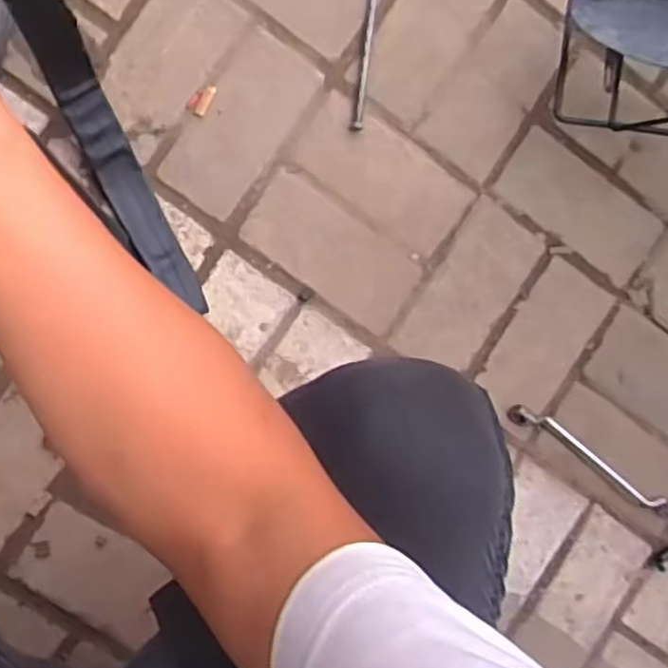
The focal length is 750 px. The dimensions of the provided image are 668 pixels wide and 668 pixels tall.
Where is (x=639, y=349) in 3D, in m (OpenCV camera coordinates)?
(0.320, 0.014, 0.860)

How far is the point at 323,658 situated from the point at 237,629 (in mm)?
56

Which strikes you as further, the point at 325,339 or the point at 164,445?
the point at 325,339

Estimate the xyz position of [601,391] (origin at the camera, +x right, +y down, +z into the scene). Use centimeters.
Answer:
(28.2, 6.0, 86.5)

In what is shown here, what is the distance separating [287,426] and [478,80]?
0.554m

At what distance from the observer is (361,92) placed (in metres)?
0.753

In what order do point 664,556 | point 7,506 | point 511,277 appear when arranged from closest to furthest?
point 7,506 < point 511,277 < point 664,556

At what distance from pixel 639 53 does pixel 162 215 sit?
459mm

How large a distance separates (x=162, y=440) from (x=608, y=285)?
0.651 meters

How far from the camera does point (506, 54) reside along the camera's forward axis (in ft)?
2.587

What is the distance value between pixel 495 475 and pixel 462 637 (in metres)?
0.138

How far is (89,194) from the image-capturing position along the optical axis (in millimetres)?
678

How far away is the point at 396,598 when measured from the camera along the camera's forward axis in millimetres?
295

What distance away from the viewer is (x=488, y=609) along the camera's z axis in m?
0.438

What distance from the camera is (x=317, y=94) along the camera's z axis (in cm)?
74.0

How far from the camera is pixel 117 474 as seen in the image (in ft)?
1.074

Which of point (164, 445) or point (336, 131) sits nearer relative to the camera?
point (164, 445)

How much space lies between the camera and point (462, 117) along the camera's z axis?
785 millimetres

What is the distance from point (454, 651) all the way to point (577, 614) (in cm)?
65.6

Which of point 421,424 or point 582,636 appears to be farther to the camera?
point 582,636

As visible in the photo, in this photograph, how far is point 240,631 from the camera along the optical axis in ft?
1.060

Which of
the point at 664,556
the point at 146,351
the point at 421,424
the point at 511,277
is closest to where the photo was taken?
the point at 146,351

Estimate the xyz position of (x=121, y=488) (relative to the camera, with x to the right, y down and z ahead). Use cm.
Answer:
(-9.6, 6.9, 33.1)
